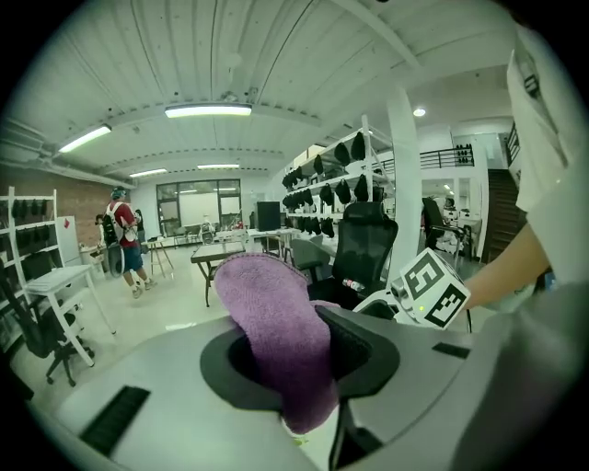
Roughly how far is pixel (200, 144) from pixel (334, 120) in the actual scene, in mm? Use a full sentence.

The 3D distance between pixel (200, 144) and pixel (334, 120) comes to 3152mm.

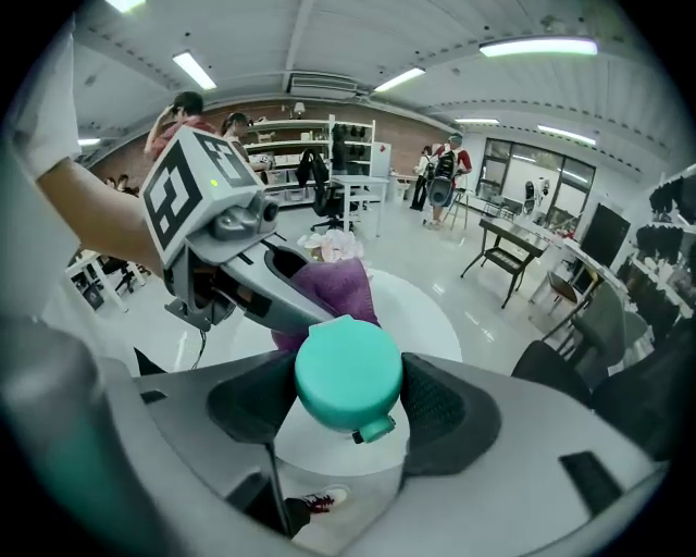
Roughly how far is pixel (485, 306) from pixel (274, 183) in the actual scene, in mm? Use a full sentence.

The 3D distance between pixel (485, 306) and pixel (274, 183) comes to 4162mm.

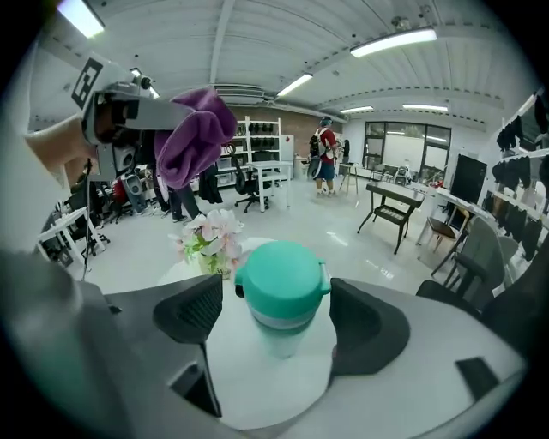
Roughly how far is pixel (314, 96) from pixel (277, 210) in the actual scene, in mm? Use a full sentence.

The 3D distance between pixel (314, 96) and pixel (277, 210) comes to 4128mm.

